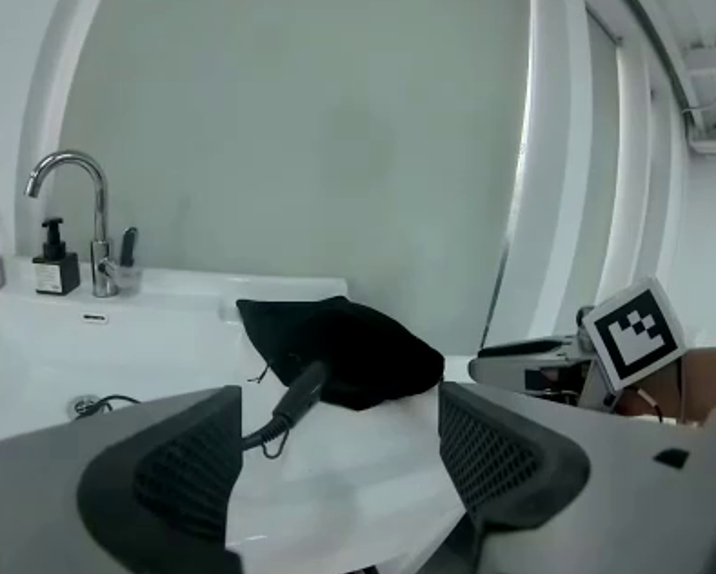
The depth of the point at (x=302, y=427) is 282mm.
Seen from the camera, the point at (x=438, y=124) lies at a depth of 795mm.
Taking depth into account, the point at (x=527, y=126) and the point at (x=346, y=6) are 881mm apart.
